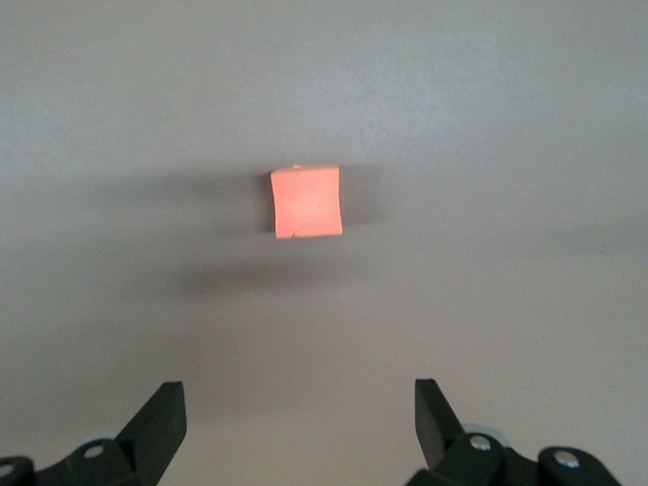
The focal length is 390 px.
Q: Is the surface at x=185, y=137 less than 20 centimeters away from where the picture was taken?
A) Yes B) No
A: B
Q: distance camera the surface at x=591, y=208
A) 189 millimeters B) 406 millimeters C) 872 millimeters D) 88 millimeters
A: B
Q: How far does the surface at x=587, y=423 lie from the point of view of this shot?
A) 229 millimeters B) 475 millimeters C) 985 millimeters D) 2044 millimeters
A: B
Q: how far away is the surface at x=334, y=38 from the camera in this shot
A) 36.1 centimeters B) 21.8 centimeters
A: A
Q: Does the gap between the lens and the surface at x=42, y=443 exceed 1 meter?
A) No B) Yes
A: A
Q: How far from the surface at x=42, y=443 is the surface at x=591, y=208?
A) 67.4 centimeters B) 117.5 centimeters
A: A
